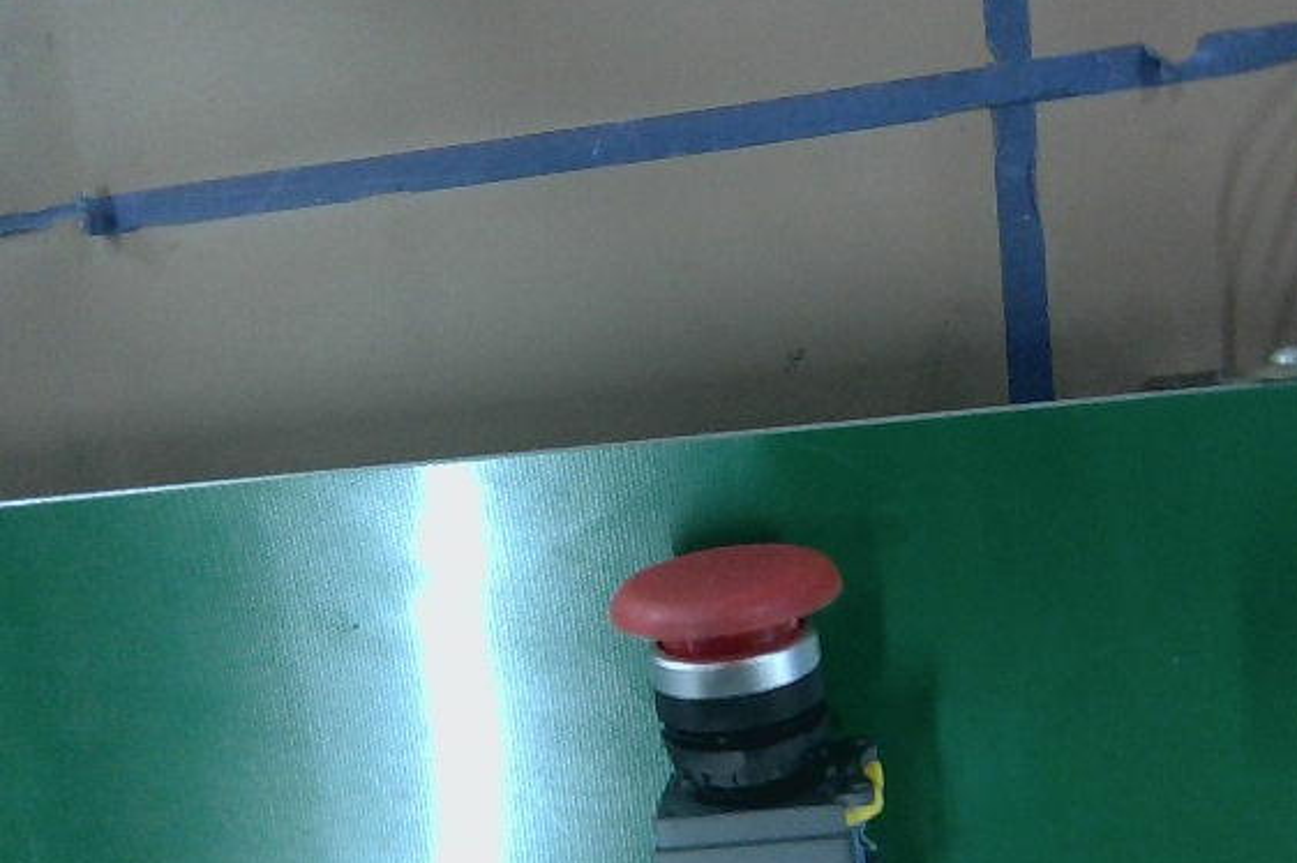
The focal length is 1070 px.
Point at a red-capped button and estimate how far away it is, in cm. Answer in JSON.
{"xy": [725, 603], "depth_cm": 17.7}
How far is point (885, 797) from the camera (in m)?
0.20
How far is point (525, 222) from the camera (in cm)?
26.9
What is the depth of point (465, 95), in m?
0.27
